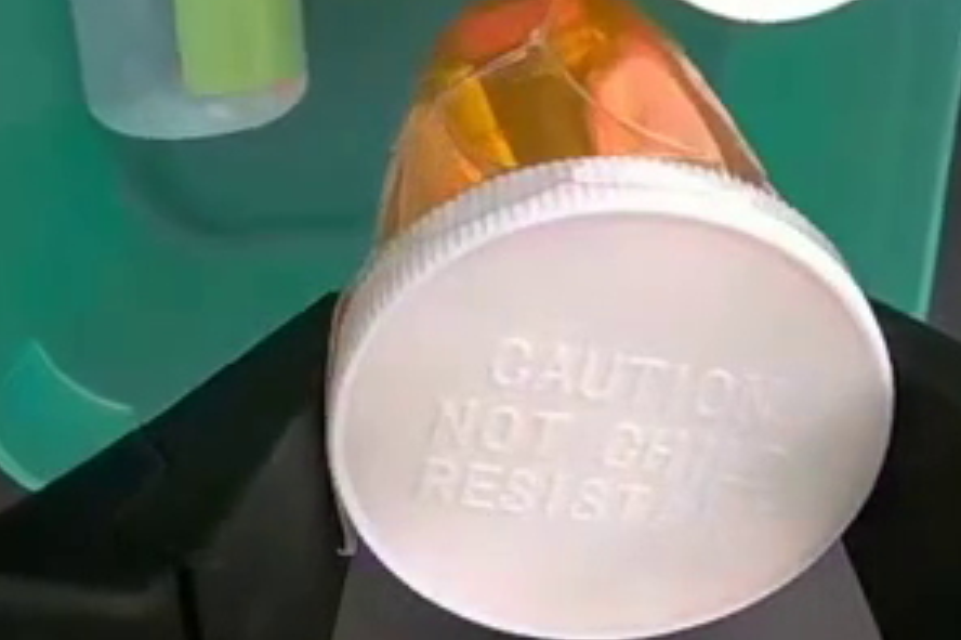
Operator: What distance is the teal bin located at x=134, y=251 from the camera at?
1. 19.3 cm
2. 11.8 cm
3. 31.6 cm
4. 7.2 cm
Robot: 1. 19.3 cm
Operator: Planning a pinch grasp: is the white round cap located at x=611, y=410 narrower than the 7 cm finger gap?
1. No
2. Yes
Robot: 2. Yes
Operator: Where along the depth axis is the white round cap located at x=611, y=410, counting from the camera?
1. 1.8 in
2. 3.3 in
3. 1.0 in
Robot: 2. 3.3 in
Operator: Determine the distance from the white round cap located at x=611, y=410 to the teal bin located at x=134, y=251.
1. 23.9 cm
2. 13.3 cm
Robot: 2. 13.3 cm
